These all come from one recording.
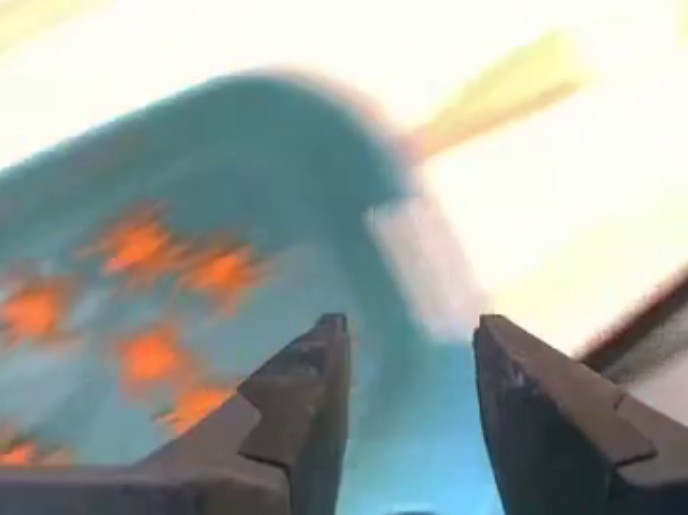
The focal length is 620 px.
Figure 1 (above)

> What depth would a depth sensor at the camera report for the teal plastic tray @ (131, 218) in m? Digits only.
0.202
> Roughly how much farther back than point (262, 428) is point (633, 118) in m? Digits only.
0.196
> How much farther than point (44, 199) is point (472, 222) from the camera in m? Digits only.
0.067
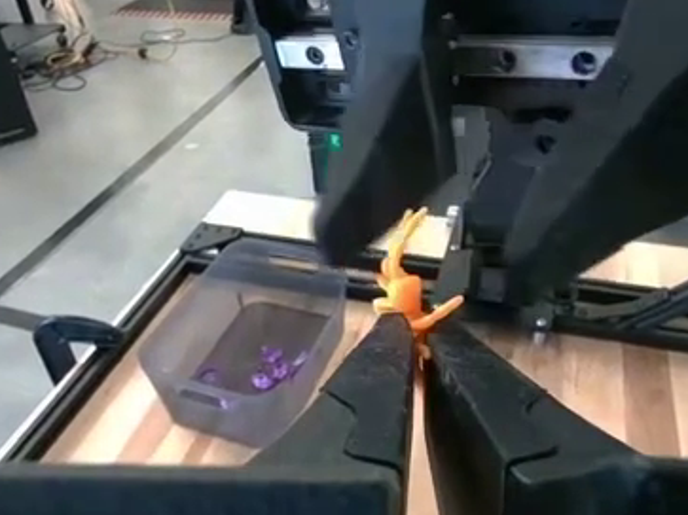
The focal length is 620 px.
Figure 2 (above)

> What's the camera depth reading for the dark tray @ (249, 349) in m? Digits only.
0.649
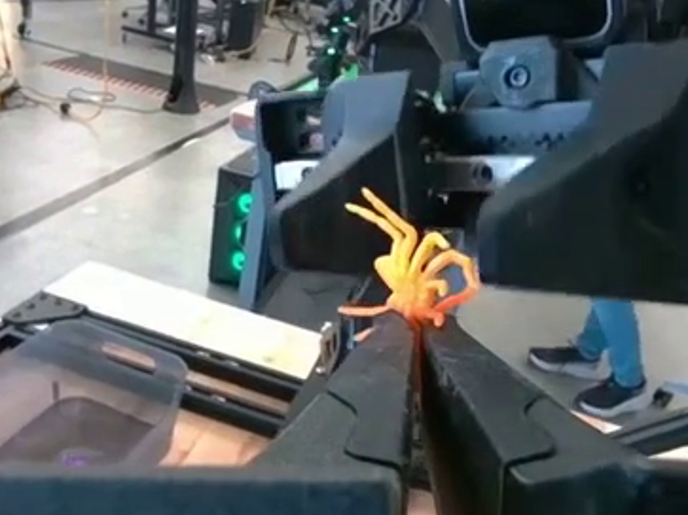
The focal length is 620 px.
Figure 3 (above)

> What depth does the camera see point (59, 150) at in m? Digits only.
3.319
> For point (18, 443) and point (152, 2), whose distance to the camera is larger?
point (152, 2)
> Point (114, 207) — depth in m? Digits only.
2.854
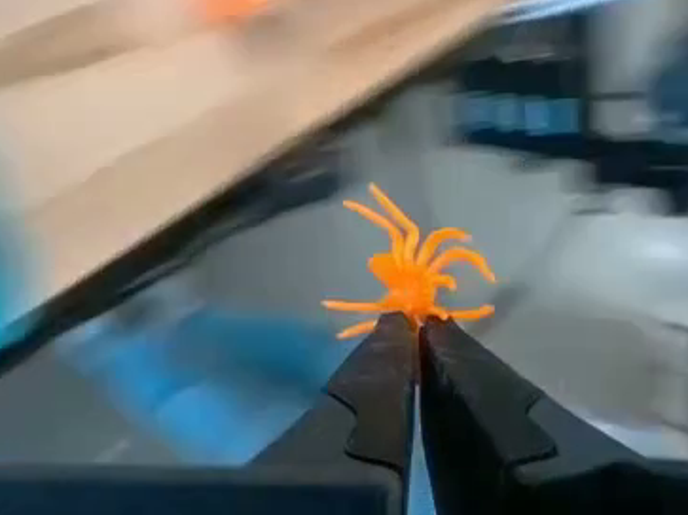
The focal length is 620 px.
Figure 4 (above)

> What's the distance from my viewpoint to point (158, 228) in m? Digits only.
0.392
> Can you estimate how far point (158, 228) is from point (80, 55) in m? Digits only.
0.111
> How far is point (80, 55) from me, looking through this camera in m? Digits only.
0.332
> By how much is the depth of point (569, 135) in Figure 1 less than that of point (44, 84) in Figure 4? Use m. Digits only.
0.069
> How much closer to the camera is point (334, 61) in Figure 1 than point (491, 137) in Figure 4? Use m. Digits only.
0.612
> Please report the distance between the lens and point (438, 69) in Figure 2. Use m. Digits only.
0.153
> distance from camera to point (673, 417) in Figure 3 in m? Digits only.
0.479
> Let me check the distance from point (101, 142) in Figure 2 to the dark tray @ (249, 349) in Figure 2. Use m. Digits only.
2.729
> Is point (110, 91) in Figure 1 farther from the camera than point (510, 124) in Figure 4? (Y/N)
N.
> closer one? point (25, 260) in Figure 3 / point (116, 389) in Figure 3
point (116, 389) in Figure 3
